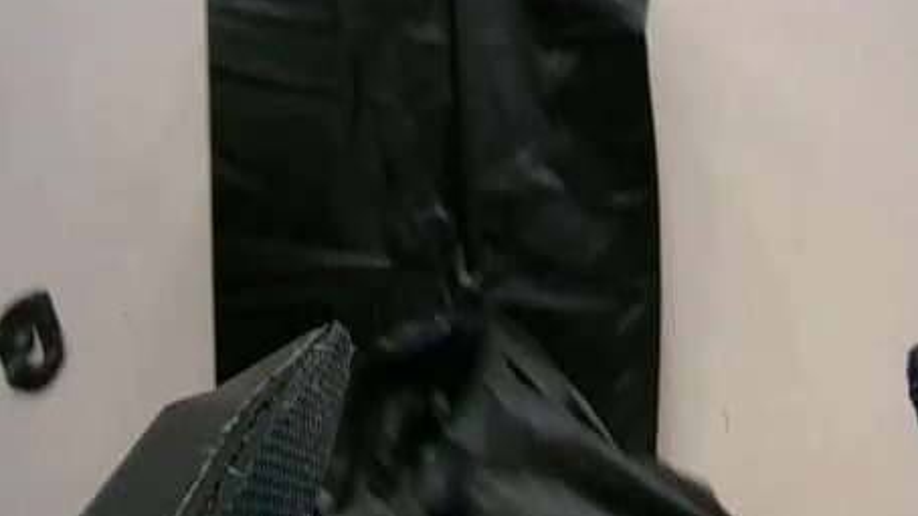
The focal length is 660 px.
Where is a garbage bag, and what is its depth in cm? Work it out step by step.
Position in the image: (433, 142)
Endpoints: (213, 150), (654, 150)
Apparent size = 654 - 213 = 441 px
Actual size ≈ 29.0 cm
Depth = focal length × actual size / apparent size = 660 × 29.0 / 441 = 43.4 cm
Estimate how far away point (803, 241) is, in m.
0.482
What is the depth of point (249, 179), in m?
0.437
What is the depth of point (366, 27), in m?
0.455
